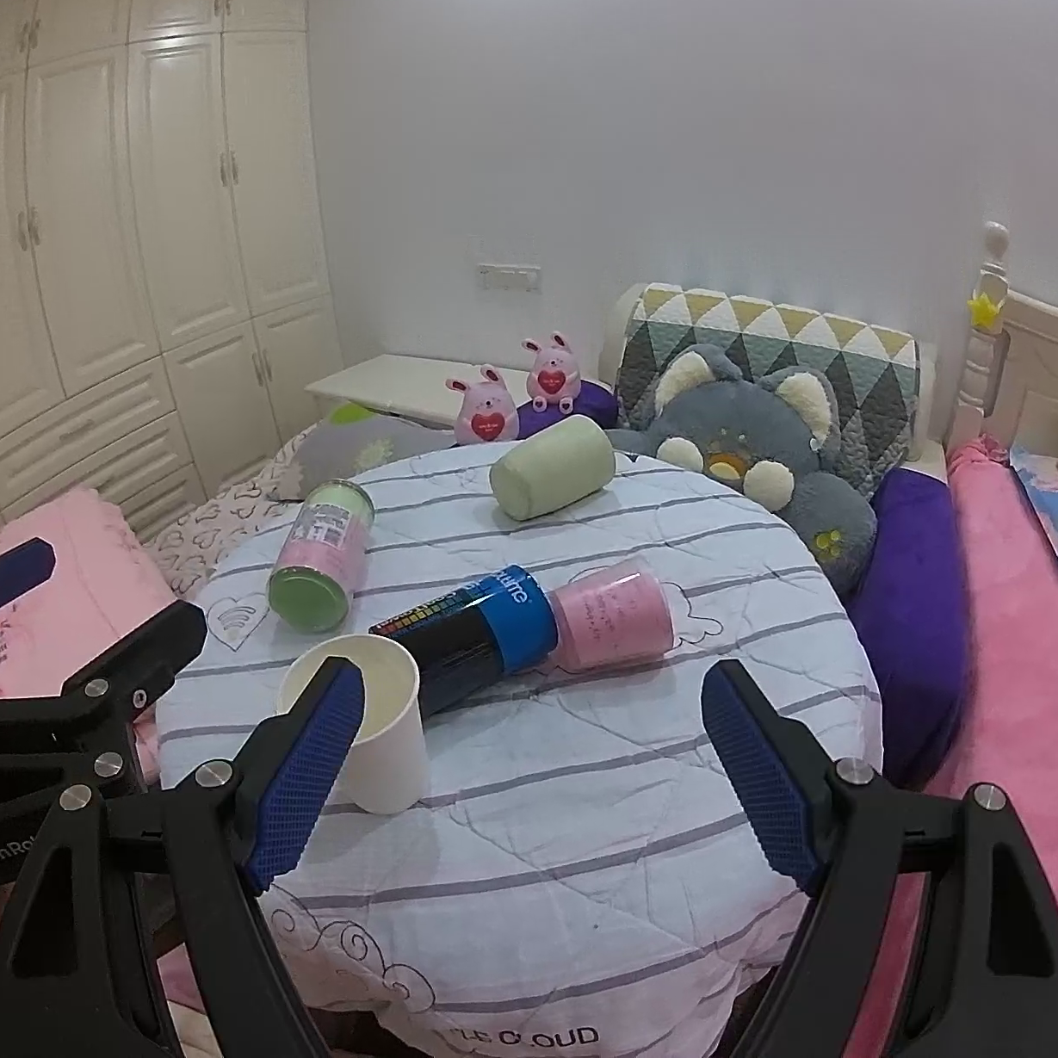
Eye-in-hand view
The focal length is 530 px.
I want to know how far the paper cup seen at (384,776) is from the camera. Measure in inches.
It's roughly 9.1 inches from the lens.
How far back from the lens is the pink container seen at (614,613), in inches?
Depth: 12.4 inches.
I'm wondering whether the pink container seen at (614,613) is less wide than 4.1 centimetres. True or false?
False.
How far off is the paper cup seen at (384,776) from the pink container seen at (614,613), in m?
Close to 0.162 metres.
